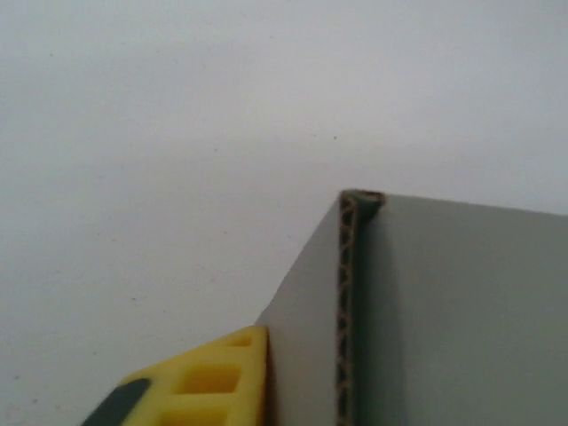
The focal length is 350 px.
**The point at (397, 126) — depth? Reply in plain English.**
The camera is 20.6 centimetres from the point at (397, 126).

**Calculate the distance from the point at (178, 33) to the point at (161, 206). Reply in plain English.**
About 11.3 centimetres.

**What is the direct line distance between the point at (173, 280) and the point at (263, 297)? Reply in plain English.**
3.5 centimetres

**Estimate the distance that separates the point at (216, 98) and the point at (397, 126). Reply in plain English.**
roughly 10.6 centimetres

